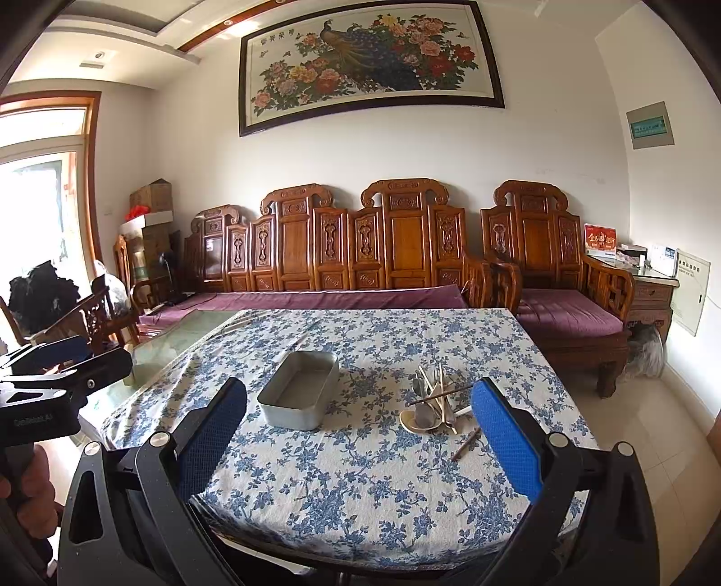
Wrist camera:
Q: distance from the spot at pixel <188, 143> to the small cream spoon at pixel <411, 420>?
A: 253.9 cm.
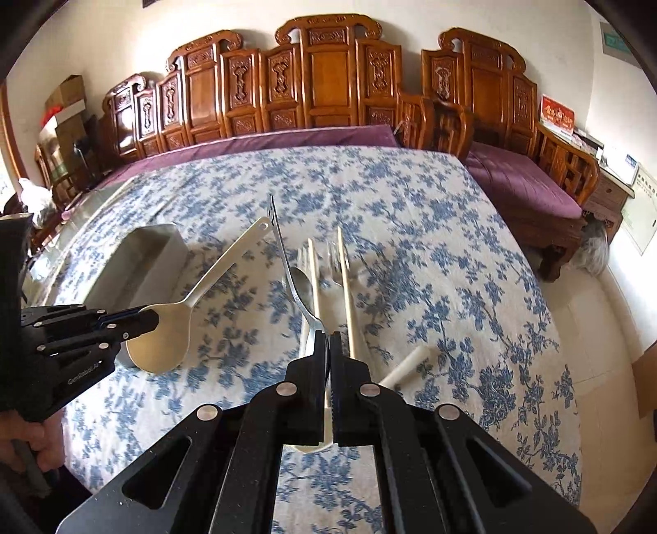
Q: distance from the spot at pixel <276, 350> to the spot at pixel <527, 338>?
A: 29.2 cm.
